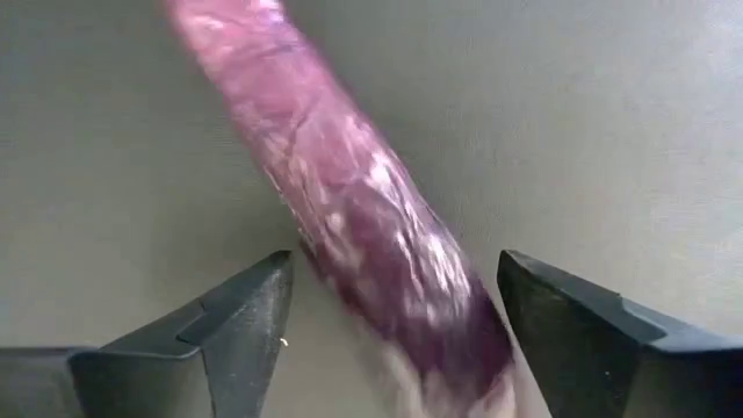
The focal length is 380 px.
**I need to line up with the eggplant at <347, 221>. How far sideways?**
I'd say 16 millimeters left.

